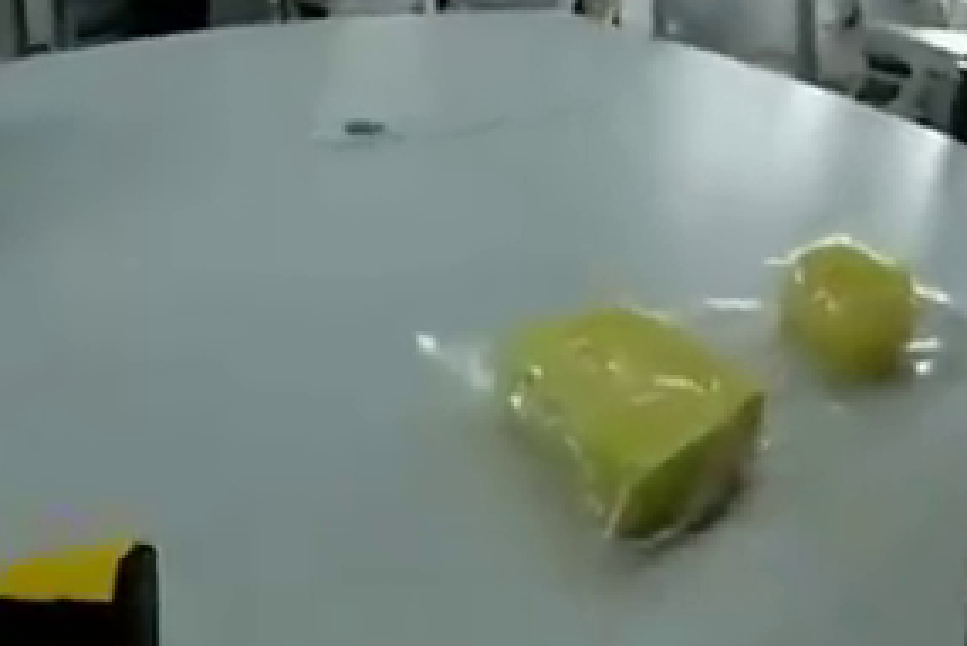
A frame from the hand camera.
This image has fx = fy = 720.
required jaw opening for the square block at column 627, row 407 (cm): 10.0
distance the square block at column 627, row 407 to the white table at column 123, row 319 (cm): 24.7
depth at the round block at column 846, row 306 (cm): 35.8
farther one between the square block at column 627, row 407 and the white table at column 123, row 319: white table
